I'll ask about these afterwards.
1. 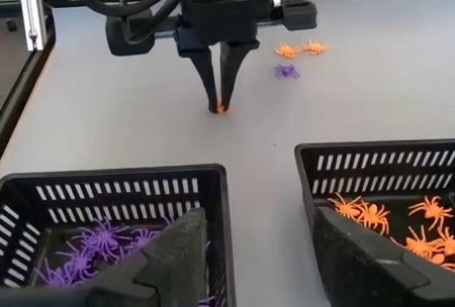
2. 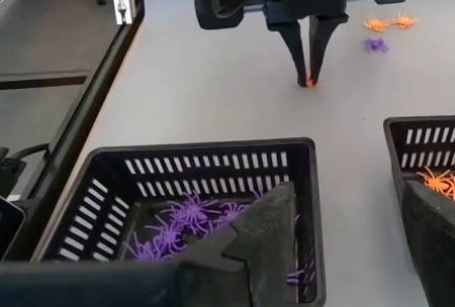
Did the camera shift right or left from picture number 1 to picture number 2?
left

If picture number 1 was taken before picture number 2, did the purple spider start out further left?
yes

